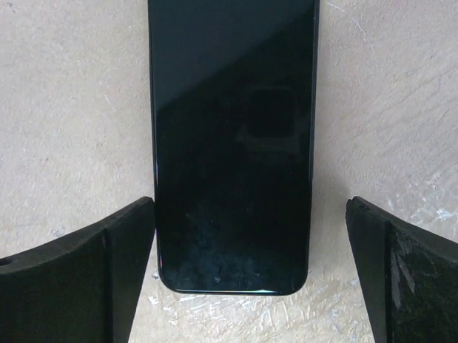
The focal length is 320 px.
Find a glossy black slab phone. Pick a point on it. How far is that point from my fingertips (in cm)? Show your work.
Where the fingertips would meet: pixel (251, 203), depth ~ 15.0 cm
Glossy black slab phone: pixel (231, 43), depth ~ 13.7 cm
Ahead = object depth - fingertip depth = 13.7 - 15.0 = -1.3 cm
Right of the fingertips ~ -0.8 cm
Down from the fingertips ~ -6.9 cm
Distance = sqrt(ahead**2 + right**2 + down**2) = sqrt((-1.3)**2 + (-0.8)**2 + (-6.9)**2) = 7.1 cm
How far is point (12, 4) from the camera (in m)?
0.141
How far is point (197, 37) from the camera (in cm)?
13.7
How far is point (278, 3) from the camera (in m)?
0.134
